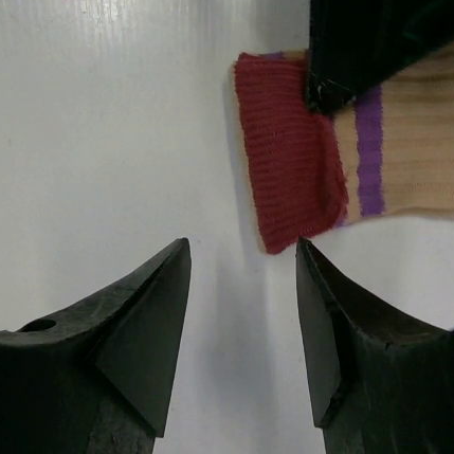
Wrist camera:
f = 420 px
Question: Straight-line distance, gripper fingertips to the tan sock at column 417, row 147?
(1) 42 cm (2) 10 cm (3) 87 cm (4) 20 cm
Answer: 2

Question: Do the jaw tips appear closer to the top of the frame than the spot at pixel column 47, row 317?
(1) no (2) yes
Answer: 2

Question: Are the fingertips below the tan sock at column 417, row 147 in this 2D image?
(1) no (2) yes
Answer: 2

